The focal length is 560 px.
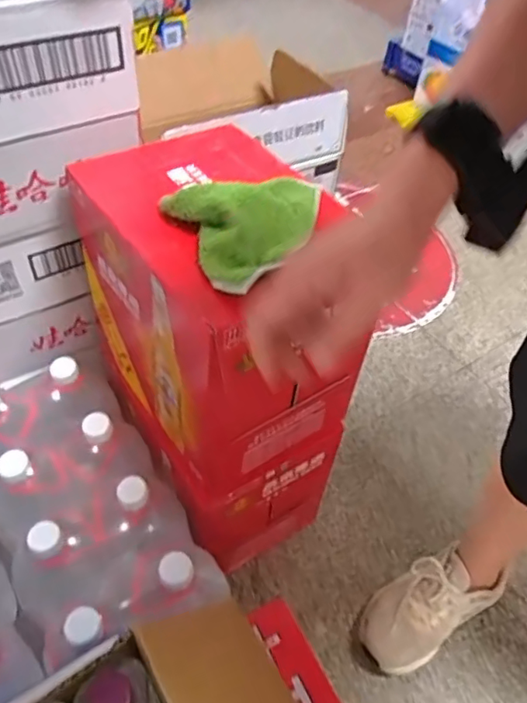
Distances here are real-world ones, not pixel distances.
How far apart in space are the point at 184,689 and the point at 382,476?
2.065 feet

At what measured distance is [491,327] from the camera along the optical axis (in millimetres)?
1213

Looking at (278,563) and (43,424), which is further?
(278,563)

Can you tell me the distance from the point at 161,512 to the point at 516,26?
52.9 cm

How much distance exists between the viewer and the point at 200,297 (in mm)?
496

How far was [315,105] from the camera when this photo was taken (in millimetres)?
738

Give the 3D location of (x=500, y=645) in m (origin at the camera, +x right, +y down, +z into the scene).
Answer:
(0.343, 0.424, 0.808)

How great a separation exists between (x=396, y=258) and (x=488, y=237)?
65mm

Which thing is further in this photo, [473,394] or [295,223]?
[473,394]

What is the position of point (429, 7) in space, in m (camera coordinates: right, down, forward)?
(0.514, -1.064, 1.706)

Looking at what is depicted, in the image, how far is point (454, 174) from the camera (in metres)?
0.34

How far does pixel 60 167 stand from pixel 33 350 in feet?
0.88

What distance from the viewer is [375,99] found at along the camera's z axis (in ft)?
6.06

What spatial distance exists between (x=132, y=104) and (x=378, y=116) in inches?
53.70

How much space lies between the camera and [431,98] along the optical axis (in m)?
1.67

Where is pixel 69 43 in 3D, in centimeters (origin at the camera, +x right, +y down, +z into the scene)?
(-18.2, -29.0, 52.0)

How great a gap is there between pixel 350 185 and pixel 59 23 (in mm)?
1159

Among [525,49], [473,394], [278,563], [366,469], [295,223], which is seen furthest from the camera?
[473,394]

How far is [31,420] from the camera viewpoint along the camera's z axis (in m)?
0.65

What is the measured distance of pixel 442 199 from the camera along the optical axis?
0.34 meters

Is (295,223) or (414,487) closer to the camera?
(295,223)

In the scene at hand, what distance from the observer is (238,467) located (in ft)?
2.04

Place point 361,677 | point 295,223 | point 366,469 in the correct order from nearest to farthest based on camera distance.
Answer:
point 295,223, point 361,677, point 366,469
